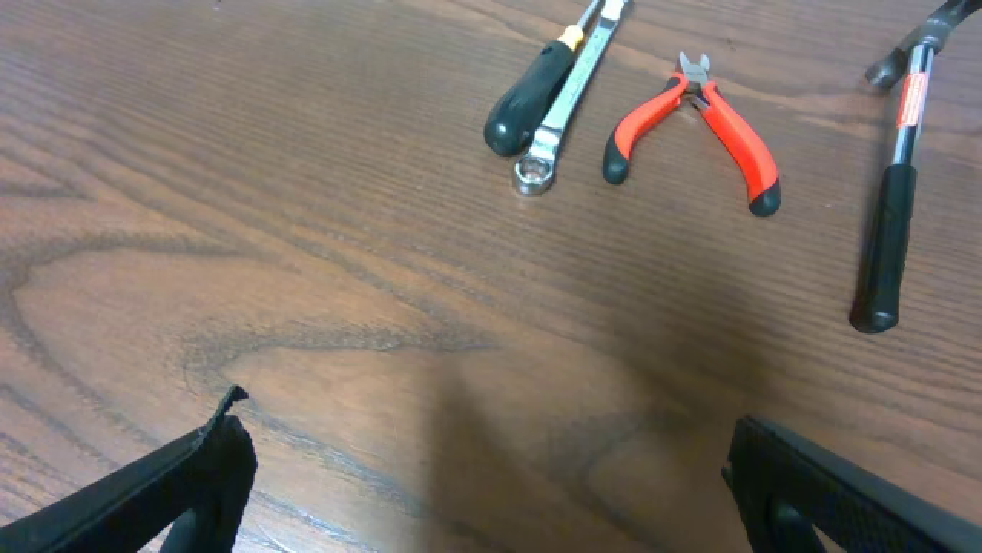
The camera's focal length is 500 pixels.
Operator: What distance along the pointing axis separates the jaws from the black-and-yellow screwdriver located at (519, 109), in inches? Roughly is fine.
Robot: 7 inches
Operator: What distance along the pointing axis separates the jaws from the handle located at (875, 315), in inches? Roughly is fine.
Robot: 4 inches
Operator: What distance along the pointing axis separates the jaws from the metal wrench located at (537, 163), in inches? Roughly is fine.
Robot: 6 inches
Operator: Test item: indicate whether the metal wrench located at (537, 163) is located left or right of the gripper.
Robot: Right
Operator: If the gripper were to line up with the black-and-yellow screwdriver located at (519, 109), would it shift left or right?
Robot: Right
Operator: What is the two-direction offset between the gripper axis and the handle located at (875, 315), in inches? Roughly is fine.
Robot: 6 inches right / 1 inch down
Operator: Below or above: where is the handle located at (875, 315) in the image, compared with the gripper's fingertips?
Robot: Above
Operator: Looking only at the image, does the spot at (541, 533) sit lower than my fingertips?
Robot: Yes
